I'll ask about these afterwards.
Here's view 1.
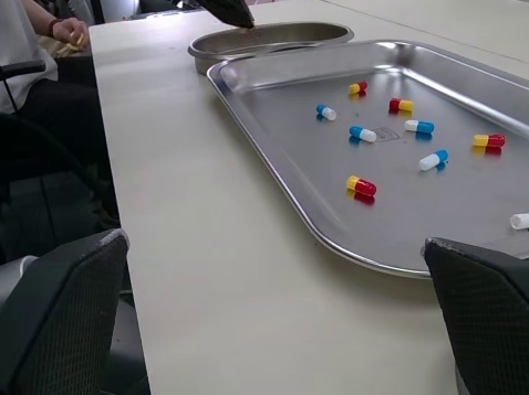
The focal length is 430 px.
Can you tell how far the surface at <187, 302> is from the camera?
18.5 cm from the camera.
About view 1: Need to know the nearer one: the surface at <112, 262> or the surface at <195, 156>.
Pretty sure it's the surface at <112, 262>.
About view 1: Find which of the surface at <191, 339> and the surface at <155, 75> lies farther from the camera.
The surface at <155, 75> is further away.
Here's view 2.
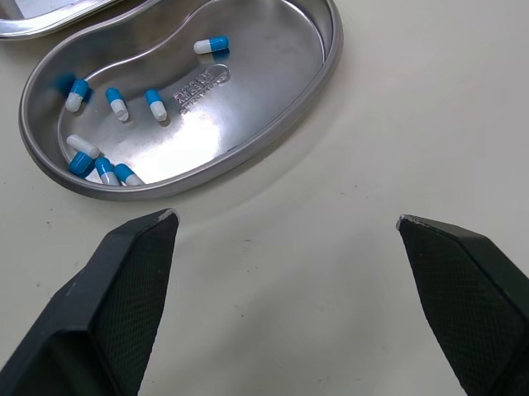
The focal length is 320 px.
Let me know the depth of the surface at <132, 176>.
Its depth is about 16.3 cm.
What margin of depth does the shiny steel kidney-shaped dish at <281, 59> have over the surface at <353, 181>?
The gap is 2.9 cm.
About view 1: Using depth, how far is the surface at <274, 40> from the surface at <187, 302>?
Just about 41.2 cm.
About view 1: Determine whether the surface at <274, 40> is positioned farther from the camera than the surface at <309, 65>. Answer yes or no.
Yes.
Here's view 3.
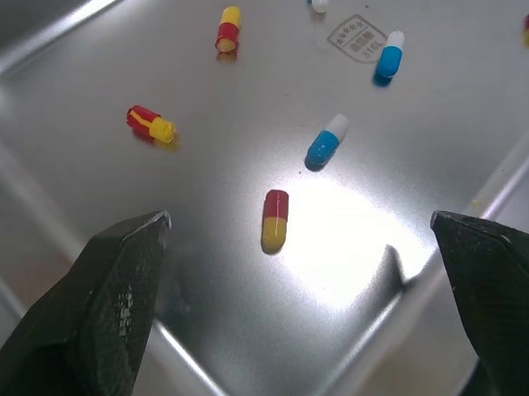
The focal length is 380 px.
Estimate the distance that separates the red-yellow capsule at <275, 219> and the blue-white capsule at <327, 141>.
roughly 3.3 cm
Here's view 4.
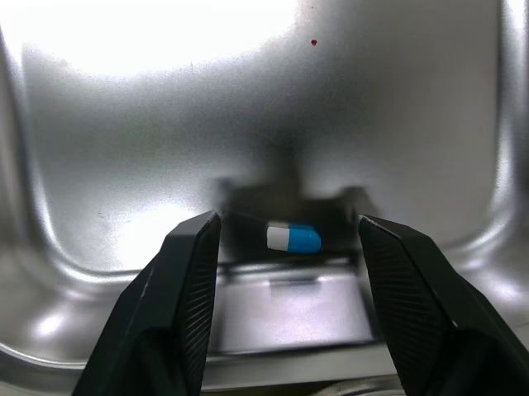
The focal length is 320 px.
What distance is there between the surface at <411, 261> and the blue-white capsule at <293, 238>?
Roughly 4.2 cm.
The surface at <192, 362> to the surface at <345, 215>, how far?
roughly 6.7 cm
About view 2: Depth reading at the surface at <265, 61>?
It's 19.6 cm away.
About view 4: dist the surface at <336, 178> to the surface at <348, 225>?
Best guess: 1.7 cm.
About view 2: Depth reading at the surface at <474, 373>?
Approximately 6.7 cm.
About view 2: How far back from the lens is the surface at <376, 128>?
The depth is 17.7 cm.
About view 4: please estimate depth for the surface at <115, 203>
The camera is 11.0 cm from the surface at <115, 203>.
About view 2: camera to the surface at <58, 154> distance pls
Somewhere near 16.8 cm.
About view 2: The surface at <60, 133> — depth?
About 17.6 cm.
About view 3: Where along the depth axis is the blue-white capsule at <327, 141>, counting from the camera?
I'd say 12.8 cm.
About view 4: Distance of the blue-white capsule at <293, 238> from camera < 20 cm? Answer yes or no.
Yes.
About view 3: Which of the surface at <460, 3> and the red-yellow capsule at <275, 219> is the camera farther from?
The surface at <460, 3>, I'd say.
